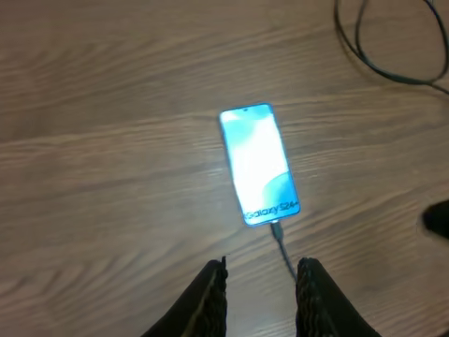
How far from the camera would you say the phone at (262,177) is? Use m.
~0.401 m
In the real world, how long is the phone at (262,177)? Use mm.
~156 mm
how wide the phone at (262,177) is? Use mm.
~76 mm
